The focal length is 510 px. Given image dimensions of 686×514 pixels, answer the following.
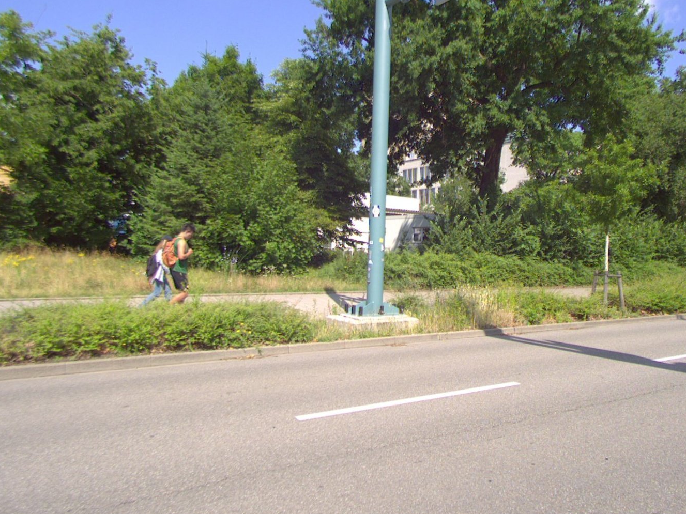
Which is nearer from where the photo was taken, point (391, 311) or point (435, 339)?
point (435, 339)

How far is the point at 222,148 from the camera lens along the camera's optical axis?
19.1 metres

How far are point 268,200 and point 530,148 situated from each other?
10.3 metres

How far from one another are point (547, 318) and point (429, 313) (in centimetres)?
341

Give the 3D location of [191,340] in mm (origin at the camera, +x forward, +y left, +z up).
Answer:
(7734, 2227, -1188)

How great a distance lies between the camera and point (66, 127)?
2176 centimetres

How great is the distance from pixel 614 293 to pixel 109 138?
2200 centimetres

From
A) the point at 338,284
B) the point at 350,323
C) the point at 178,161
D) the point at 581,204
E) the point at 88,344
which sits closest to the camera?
the point at 88,344

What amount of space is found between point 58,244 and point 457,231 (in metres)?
17.4

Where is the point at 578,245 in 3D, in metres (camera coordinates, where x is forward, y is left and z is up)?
(21.94, -10.33, 0.51)

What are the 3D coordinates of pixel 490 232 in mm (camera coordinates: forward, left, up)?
(20391, -5955, 962)

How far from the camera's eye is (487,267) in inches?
750

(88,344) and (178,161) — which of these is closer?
(88,344)

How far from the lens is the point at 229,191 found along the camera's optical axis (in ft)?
54.9

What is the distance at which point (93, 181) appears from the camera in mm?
20359

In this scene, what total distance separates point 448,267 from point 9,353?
1368cm

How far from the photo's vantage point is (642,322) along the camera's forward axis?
40.1ft

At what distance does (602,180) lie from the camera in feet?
43.7

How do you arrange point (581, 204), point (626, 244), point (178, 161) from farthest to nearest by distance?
point (626, 244)
point (178, 161)
point (581, 204)

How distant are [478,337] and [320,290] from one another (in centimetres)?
684

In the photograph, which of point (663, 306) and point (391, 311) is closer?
point (391, 311)

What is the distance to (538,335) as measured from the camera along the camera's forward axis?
33.1 feet

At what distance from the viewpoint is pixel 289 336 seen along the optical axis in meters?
8.35
